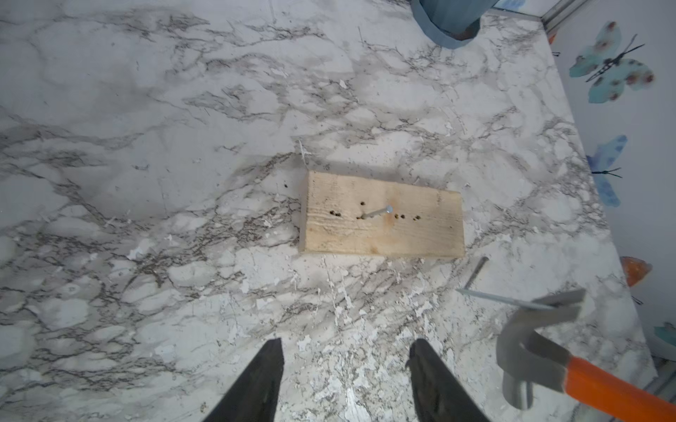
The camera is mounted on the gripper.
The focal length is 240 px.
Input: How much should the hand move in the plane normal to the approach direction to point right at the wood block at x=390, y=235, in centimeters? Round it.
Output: right 6 and down 5
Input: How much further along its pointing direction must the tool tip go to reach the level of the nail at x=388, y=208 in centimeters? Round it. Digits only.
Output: 18
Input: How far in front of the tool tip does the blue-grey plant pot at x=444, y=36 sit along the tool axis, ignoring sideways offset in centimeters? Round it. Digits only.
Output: 39
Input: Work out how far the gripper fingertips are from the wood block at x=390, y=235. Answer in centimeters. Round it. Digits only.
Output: 18
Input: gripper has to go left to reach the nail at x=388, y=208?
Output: No.
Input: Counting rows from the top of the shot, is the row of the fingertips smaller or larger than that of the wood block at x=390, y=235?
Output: Larger.
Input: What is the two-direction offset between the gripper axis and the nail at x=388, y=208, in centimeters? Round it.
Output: right 5 and down 3
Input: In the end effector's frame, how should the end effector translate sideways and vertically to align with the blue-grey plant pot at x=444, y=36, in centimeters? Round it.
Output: right 16 and up 15
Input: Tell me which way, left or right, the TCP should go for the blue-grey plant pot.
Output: right
